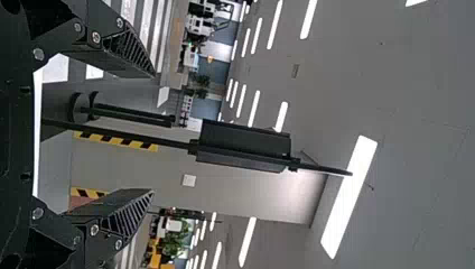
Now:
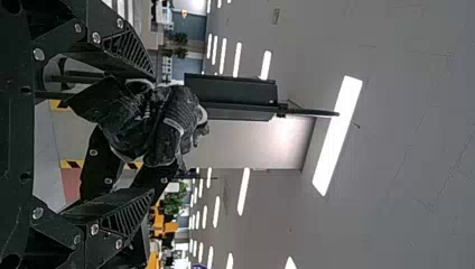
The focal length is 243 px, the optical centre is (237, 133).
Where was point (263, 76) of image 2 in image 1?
[278, 127]
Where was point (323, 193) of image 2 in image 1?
[332, 255]
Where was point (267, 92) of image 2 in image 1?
[280, 145]
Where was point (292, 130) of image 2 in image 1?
[304, 185]
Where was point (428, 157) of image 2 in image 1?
[448, 233]
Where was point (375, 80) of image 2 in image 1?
[390, 144]
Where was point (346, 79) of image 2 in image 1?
[361, 138]
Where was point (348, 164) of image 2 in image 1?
[360, 227]
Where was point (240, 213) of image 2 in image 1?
[241, 264]
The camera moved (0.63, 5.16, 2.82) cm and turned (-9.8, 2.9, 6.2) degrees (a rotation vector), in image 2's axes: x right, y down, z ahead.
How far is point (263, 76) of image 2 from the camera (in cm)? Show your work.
Same point in image 1: (278, 127)
Lens distortion: small
Corrected for the turn = (278, 127) rotated by (9.8, -2.9, -6.2) degrees = (263, 81)
Disparity in y = 81 − 76 = 5 px, too small to triangulate
Estimated depth ≈ 426.0 cm
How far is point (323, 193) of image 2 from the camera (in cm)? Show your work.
Same point in image 1: (332, 255)
Lens distortion: small
Corrected for the turn = (332, 255) rotated by (9.8, -2.9, -6.2) degrees = (322, 196)
Disparity in y = 196 − 193 = 3 px, too small to triangulate
Estimated depth ≈ 250.1 cm
